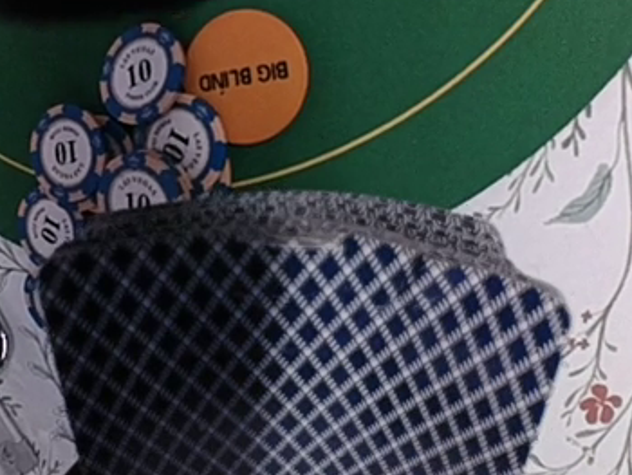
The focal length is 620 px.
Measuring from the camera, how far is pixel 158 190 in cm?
21.7

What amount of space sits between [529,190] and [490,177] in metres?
0.015

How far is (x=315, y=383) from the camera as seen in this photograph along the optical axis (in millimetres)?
64

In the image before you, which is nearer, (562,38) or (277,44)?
(562,38)

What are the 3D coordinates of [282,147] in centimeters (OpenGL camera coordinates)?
(-1.2, 3.2, -21.8)

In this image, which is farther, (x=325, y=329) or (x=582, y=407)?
(x=582, y=407)

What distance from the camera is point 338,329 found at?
6.3cm

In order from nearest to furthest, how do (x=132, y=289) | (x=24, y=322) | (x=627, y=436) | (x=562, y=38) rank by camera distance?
(x=132, y=289) < (x=562, y=38) < (x=627, y=436) < (x=24, y=322)

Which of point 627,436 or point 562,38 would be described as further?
point 627,436

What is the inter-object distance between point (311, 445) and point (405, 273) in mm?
22

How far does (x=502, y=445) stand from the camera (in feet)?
0.210

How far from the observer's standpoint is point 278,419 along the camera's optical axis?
0.217 feet

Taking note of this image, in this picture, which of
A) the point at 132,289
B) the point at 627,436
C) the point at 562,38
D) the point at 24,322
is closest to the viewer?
the point at 132,289

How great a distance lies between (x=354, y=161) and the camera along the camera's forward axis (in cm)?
21.3

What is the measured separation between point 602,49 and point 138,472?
0.185m

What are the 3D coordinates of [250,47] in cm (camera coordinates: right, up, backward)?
(-2.3, 6.7, -21.1)

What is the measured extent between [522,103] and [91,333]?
169 millimetres

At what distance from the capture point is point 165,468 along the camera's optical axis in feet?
0.230

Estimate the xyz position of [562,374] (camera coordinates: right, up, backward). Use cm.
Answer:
(8.9, -5.1, -20.9)

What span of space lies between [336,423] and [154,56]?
0.187m

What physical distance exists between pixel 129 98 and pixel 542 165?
0.152m

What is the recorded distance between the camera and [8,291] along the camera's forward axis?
272mm

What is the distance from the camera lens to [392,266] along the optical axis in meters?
0.062
